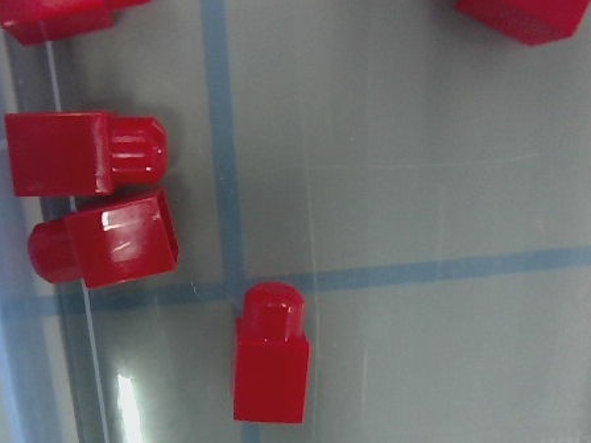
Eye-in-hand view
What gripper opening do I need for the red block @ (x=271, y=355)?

3.2 cm

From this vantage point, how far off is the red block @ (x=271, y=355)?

26.9 cm

